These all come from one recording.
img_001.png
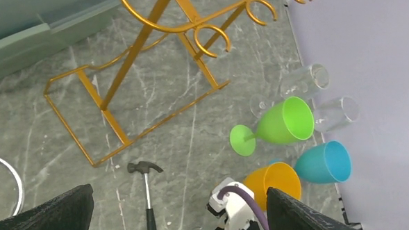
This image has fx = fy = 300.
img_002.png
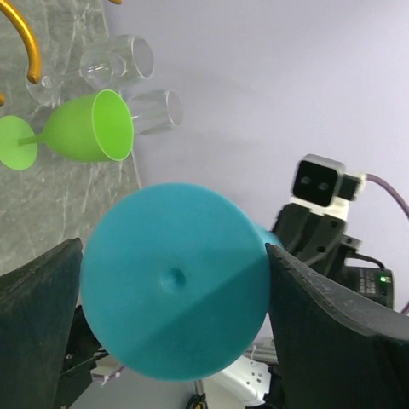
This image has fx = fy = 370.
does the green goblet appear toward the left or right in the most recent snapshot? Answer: left
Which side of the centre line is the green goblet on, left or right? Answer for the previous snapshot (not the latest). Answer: right
